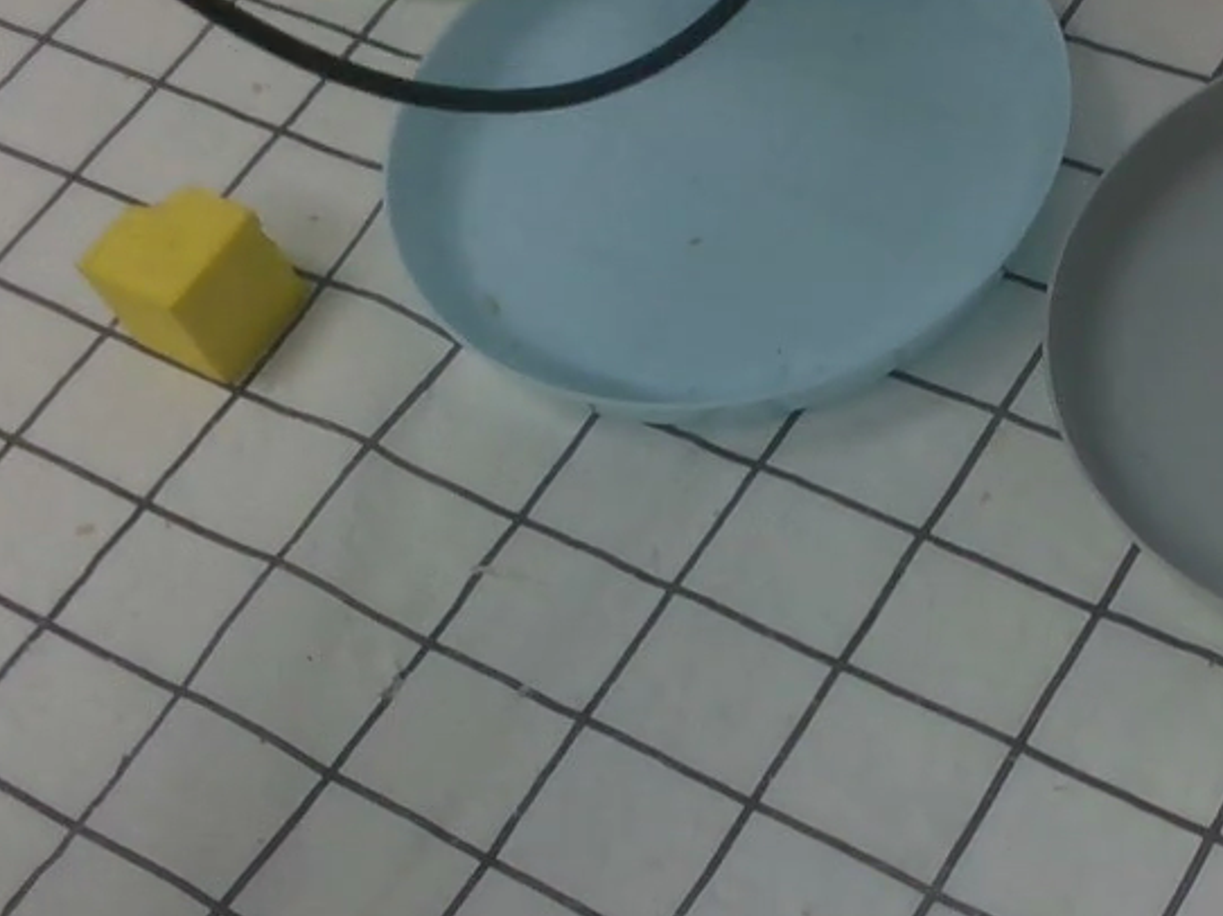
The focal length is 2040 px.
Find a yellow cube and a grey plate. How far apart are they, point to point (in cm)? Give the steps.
Yellow cube: pixel (206, 292), depth ~ 53.8 cm
Grey plate: pixel (1188, 348), depth ~ 51.1 cm
Difference in the image plane ~ 25.4 cm
Depth difference = 53.8 - 51.1 = 2.7 cm
Distance = sqrt(difference in the image plane**2 + depth difference**2) = sqrt(25.4**2 + 2.7**2) = 25.5 cm
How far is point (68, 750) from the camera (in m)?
0.509
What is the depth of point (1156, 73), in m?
0.563
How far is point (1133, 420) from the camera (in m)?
0.502
